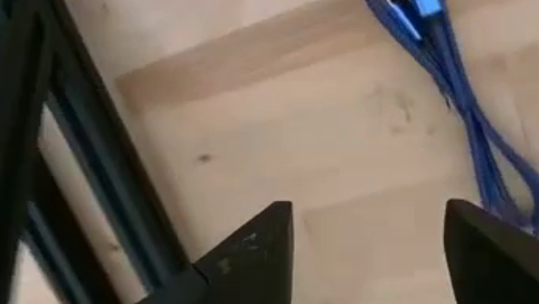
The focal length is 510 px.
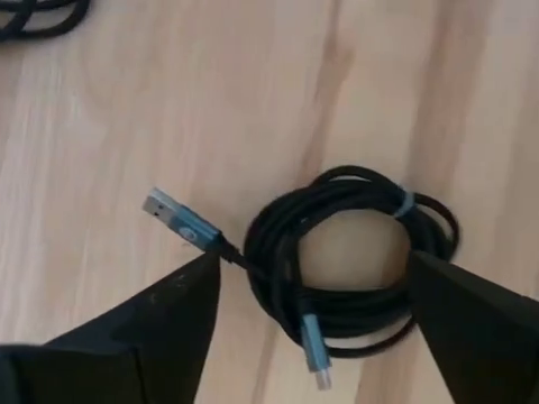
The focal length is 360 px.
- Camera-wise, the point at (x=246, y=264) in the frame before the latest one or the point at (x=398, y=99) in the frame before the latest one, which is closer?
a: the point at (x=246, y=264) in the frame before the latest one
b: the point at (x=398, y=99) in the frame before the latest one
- a
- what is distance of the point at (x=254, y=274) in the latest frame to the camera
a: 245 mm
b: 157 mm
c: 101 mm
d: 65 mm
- b
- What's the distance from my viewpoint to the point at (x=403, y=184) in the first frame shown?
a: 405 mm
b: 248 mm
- b
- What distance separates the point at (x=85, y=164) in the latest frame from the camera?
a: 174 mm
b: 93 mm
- a
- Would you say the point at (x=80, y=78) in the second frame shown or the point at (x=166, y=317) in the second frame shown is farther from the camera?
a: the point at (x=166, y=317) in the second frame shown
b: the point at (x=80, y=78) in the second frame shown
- b
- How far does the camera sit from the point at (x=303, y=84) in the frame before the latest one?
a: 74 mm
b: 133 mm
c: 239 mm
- c
